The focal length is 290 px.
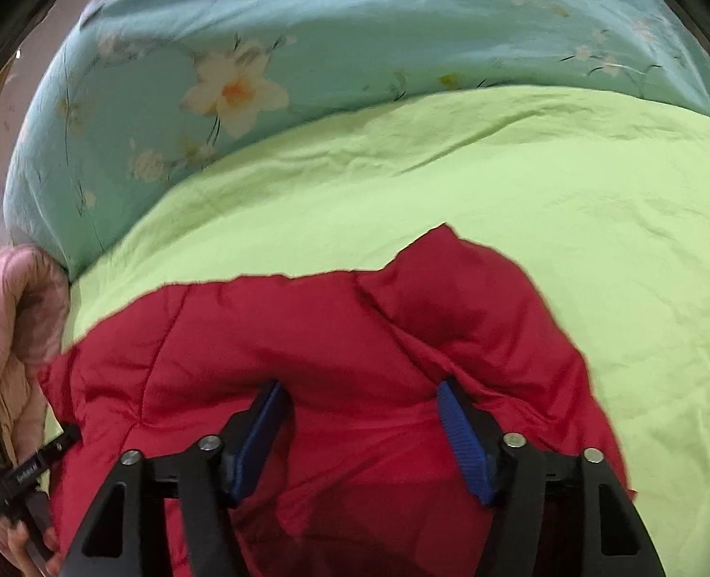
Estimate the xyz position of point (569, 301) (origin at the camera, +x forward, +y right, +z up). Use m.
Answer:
(0.127, 0.115, -0.005)

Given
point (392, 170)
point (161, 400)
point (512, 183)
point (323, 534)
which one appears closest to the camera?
point (323, 534)

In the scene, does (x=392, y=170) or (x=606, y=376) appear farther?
(x=392, y=170)

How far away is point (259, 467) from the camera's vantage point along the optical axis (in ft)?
0.25

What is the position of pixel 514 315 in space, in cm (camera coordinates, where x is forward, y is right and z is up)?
(11.2, 6.8, -1.1)

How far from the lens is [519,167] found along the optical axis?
0.604 feet

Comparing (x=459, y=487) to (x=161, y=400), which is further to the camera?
(x=161, y=400)

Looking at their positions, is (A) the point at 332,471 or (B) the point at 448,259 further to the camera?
(B) the point at 448,259

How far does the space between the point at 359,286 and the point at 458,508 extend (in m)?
0.10

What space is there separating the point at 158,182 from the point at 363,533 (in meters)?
0.39

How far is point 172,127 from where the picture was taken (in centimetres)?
23.1

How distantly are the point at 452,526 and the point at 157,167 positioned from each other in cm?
40.3

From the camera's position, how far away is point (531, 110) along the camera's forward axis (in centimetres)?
18.9

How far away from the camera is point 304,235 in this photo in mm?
222

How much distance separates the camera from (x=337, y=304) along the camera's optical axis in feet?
0.43

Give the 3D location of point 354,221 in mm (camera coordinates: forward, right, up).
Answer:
(211, -1, 49)

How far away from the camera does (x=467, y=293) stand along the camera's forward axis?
0.387ft

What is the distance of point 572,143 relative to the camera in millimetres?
177

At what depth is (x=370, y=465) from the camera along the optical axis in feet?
0.32

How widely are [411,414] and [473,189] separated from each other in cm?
15.6

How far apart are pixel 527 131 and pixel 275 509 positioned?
1.000 ft

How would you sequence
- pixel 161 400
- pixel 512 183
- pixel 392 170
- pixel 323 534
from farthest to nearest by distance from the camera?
pixel 392 170, pixel 512 183, pixel 161 400, pixel 323 534
